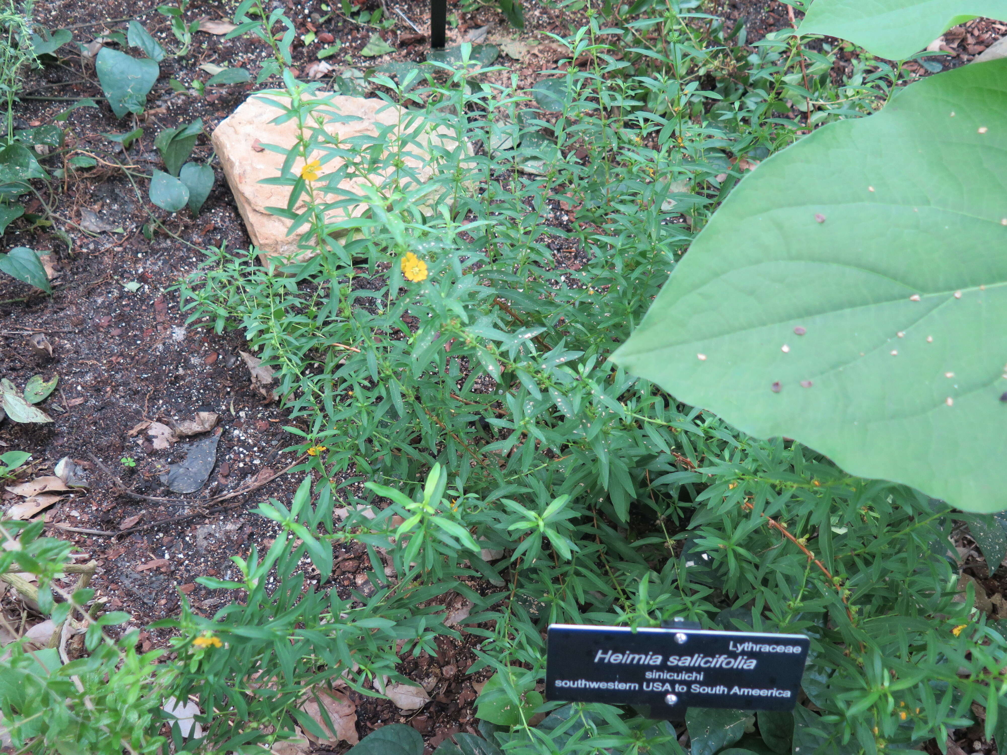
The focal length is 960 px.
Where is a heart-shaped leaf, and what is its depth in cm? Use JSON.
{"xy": [125, 80], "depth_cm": 85.2}
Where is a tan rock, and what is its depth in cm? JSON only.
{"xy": [283, 136], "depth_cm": 82.6}
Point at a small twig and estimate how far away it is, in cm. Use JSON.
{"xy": [806, 553], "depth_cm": 50.2}
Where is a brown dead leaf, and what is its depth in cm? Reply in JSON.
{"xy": [38, 486], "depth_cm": 68.3}
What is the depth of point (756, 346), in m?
0.343
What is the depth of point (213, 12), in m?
0.937
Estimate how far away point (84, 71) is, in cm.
88.3
